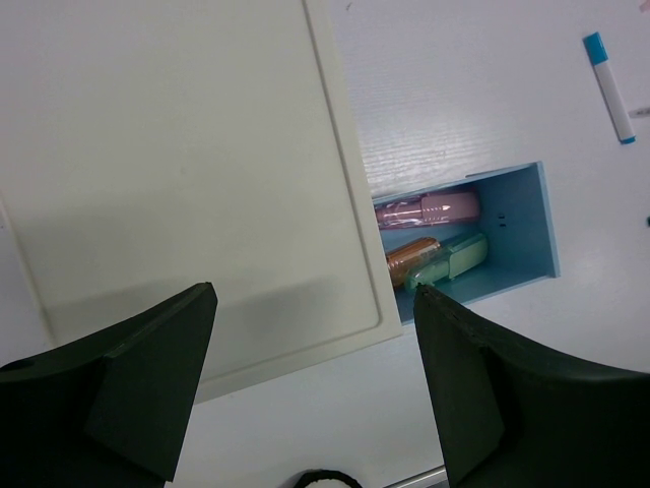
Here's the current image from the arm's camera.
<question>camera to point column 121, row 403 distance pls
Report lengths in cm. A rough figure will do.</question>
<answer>Relative to the camera, point column 121, row 403 sits at a depth of 9 centimeters.</answer>
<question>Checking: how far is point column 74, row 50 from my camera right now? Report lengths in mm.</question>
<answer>Point column 74, row 50 appears at a camera distance of 176 millimeters.</answer>
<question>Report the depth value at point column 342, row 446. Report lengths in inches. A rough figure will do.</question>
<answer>Measured from the camera, point column 342, row 446 is 15 inches away.</answer>
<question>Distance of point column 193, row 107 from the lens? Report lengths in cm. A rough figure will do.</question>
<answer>Point column 193, row 107 sits 19 centimeters from the camera.</answer>
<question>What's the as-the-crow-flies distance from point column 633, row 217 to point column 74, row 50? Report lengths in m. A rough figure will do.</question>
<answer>Point column 633, row 217 and point column 74, row 50 sit about 0.53 meters from each other.</answer>
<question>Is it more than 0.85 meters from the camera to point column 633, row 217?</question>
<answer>no</answer>
